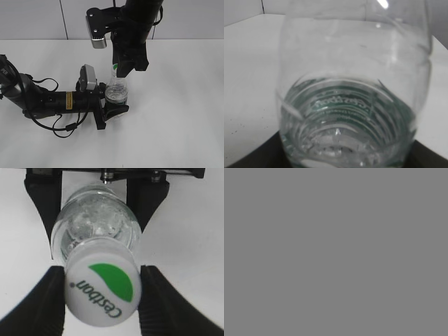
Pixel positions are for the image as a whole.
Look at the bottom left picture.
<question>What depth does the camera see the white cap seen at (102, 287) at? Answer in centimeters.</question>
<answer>11 centimeters.</answer>
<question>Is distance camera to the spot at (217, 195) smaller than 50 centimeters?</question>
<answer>Yes.</answer>
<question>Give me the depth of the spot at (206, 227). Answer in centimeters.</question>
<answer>30 centimeters.</answer>
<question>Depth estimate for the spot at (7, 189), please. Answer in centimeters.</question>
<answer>27 centimeters.</answer>
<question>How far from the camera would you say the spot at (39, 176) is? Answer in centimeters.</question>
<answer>20 centimeters.</answer>
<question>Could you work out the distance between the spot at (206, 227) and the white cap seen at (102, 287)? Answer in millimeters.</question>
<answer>219 millimeters.</answer>
